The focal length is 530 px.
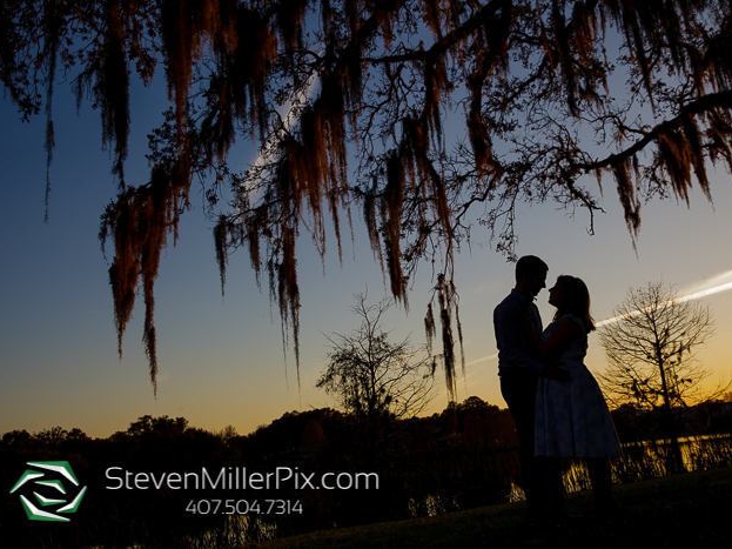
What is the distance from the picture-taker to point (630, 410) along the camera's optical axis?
19.7 meters

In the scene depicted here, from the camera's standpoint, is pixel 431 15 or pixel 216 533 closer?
pixel 431 15

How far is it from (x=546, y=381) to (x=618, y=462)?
279 inches

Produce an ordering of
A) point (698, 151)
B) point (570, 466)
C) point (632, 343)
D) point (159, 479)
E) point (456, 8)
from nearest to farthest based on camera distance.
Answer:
1. point (456, 8)
2. point (698, 151)
3. point (159, 479)
4. point (570, 466)
5. point (632, 343)

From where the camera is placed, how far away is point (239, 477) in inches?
318

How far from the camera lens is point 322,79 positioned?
564cm

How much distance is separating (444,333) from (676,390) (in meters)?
17.3

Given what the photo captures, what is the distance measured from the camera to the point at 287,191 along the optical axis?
19.2ft

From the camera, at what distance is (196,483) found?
755 centimetres

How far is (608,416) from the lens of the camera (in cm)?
305

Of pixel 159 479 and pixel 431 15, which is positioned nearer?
pixel 431 15

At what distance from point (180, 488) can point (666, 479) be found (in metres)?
6.37

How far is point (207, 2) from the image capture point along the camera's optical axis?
425cm

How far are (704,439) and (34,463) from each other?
12.0 m

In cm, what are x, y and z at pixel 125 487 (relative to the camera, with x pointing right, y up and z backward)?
(-345, -304, -772)

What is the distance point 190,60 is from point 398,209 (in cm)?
291

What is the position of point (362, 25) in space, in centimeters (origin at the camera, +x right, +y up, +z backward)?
(-4, 267, -574)

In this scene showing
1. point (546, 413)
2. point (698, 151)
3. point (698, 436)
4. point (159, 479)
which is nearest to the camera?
point (546, 413)

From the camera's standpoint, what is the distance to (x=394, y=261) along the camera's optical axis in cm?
645

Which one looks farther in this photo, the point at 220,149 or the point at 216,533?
the point at 216,533

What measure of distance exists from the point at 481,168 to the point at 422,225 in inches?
48.1

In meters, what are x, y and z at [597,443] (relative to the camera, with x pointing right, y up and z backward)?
(1.31, -0.95, -2.99)

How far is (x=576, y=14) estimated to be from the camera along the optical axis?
556 cm
